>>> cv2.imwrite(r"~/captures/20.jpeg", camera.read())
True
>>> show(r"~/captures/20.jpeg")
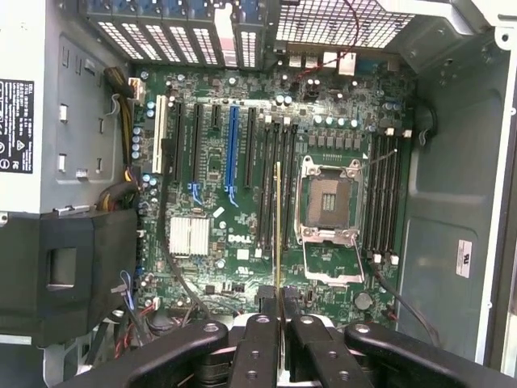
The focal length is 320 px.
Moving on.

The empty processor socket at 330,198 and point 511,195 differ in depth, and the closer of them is point 511,195.
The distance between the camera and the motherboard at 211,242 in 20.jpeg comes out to 373 mm.
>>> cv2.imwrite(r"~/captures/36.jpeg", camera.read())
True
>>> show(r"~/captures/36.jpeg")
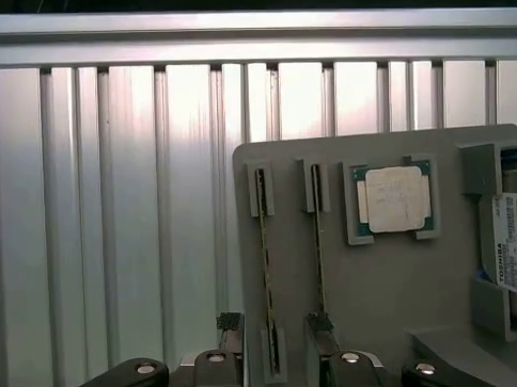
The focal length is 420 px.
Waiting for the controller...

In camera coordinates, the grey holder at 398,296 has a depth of 299 mm.
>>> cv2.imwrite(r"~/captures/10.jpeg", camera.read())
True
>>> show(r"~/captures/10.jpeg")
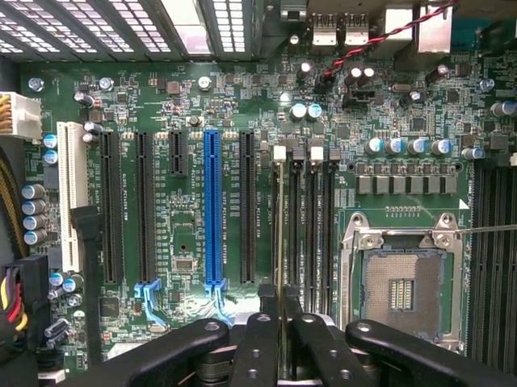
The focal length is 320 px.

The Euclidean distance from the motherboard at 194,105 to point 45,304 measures 151 mm.
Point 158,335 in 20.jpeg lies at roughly 376 mm from the camera.
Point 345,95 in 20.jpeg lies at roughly 365 mm from the camera.
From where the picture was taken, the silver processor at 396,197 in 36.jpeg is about 284 mm away.
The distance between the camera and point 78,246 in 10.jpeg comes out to 181 mm.
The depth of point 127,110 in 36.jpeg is 294 mm.
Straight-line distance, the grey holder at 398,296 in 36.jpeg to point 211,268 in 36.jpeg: 134 mm.
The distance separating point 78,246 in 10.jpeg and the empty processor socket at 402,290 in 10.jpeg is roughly 196 mm.
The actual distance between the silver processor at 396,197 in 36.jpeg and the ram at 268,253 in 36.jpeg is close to 94 mm.
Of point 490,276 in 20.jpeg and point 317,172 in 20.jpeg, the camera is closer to point 490,276 in 20.jpeg.
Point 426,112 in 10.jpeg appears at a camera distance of 193 mm.
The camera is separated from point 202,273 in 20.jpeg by 376 mm.
